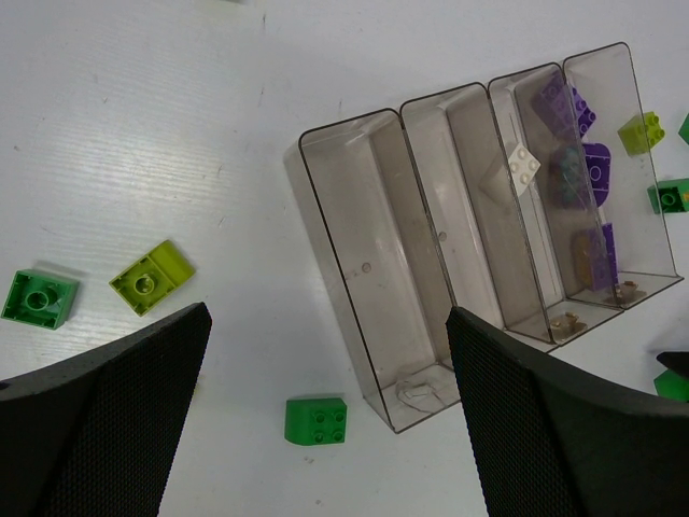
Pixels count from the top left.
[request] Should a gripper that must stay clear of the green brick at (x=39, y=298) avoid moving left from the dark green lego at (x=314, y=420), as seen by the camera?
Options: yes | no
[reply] yes
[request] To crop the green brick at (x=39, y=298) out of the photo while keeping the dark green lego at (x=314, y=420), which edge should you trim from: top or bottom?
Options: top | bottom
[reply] top
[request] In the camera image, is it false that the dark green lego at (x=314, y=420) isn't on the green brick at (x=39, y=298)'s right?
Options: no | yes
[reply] yes
